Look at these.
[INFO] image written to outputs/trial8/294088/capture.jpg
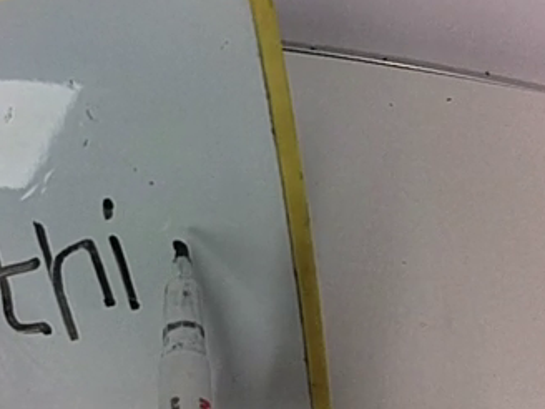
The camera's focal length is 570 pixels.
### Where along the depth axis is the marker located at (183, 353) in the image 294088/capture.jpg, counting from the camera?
0.105 m.

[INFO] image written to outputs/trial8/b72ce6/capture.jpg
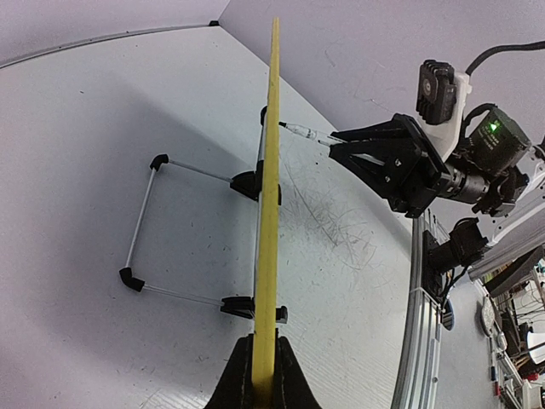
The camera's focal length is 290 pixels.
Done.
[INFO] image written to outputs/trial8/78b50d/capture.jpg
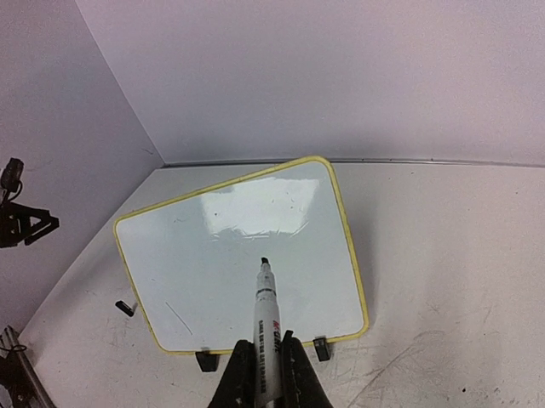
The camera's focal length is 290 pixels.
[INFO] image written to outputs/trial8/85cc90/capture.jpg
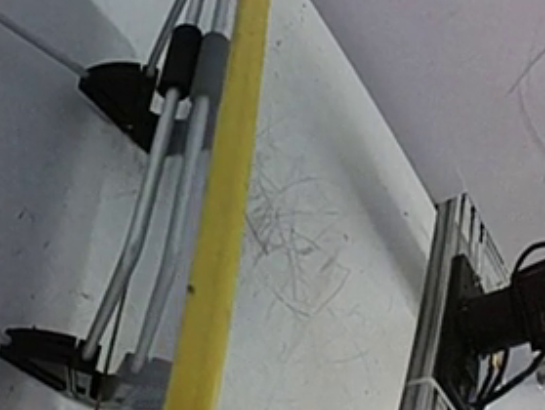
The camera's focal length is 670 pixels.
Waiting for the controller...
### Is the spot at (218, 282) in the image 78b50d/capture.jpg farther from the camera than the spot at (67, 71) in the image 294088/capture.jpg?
Yes.

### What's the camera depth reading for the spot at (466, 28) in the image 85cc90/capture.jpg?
0.689 m.

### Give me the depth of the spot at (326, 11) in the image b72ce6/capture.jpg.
0.566 m.

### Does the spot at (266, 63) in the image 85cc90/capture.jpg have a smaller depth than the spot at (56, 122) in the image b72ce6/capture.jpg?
No.

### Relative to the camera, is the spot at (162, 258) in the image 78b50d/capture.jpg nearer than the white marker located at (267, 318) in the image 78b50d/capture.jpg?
No.

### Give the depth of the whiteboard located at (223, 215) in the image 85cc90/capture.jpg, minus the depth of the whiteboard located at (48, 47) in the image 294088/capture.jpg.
-0.034 m.

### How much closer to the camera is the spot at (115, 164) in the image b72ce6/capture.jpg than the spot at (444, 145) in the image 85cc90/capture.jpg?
0.476 m.

